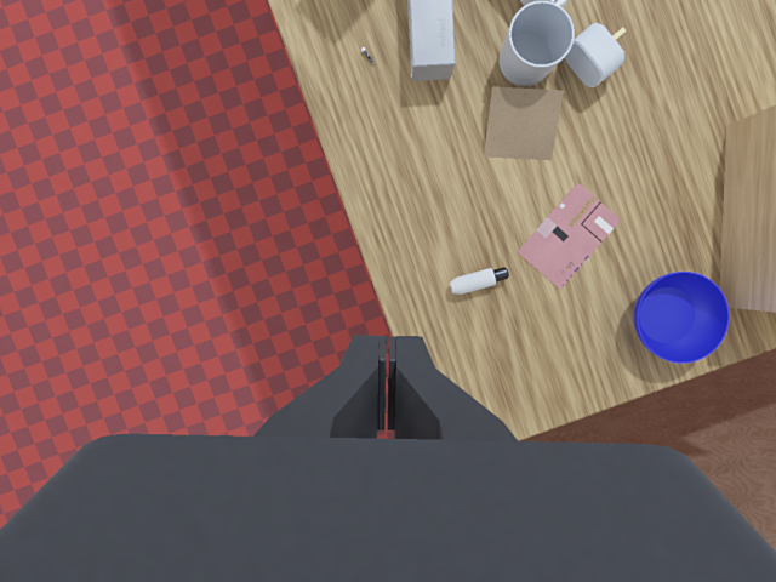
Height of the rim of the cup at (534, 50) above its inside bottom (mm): 46 mm
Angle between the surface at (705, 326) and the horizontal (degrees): 52°
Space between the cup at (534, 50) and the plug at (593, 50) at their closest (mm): 7 mm
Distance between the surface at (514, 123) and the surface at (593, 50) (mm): 85 mm
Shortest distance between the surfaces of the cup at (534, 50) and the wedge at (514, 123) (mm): 9 mm
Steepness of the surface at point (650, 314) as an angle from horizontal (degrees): 0°
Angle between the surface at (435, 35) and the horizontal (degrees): 0°
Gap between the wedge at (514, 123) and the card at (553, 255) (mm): 32 mm
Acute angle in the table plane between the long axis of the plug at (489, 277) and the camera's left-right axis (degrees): 16°
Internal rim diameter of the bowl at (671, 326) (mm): 79 mm
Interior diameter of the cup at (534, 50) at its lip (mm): 51 mm
